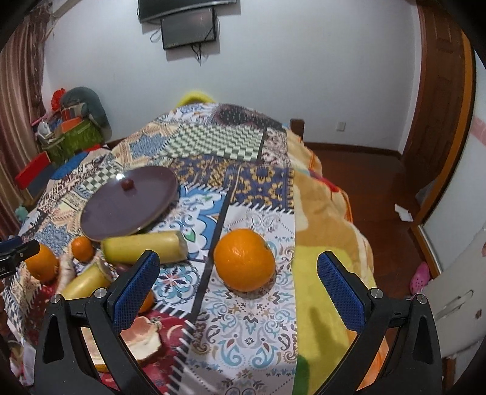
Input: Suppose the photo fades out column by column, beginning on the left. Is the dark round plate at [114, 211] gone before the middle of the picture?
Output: yes
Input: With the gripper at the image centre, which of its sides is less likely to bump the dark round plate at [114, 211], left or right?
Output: right
